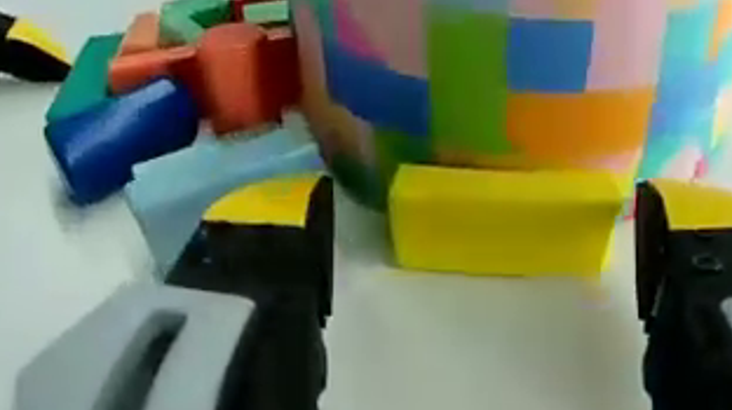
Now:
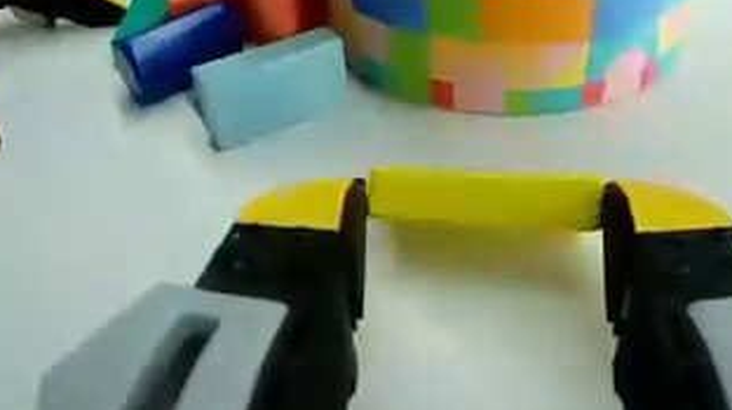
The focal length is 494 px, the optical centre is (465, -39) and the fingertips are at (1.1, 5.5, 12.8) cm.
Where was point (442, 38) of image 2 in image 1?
[450, 147]
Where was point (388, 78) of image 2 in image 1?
[375, 186]
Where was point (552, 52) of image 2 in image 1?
[598, 163]
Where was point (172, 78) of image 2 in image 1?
[110, 177]
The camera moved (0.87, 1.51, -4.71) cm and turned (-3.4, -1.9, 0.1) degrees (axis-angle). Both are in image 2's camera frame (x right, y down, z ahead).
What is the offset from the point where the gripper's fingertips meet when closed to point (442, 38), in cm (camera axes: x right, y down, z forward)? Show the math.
In image 1: (450, 147)
Lens distortion: too large to triangulate
Depth by eye ≈ 17.7 cm
Right of the camera = (x − centre x) × depth / focal length = (442 − 465) × 17.7 / 494 = -0.8 cm
Down from the camera = (y − centre y) × depth / focal length = (38 − (-39)) × 17.7 / 494 = 2.8 cm
Offset = (right, down, depth) − fingertips = (-0.8, 2.8, 17.7) − (1.1, 5.5, 12.8) = (-1.9, -2.7, 4.9) cm
Between the fingers? no
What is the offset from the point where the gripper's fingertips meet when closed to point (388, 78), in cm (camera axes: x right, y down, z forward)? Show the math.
In image 1: (375, 186)
Lens distortion: too large to triangulate
Depth by eye ≈ 19.5 cm
Right of the camera ≈ -3.1 cm
Down from the camera ≈ 4.8 cm
Offset = (right, down, depth) − fingertips = (-3.1, 4.8, 19.5) − (1.1, 5.5, 12.8) = (-4.2, -0.7, 6.7) cm
Between the fingers? no
